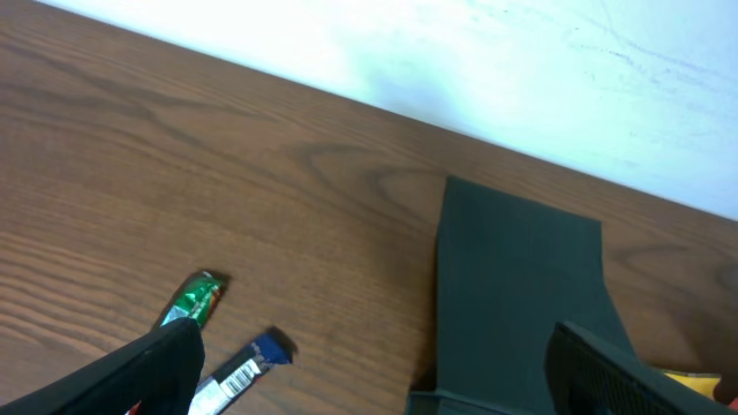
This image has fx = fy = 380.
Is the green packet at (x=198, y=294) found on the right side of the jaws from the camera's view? No.
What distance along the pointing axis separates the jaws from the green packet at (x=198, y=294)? Approximately 18.8 cm.
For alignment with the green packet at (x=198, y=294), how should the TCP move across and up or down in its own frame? Left by 15.1 cm / down by 13.9 cm.
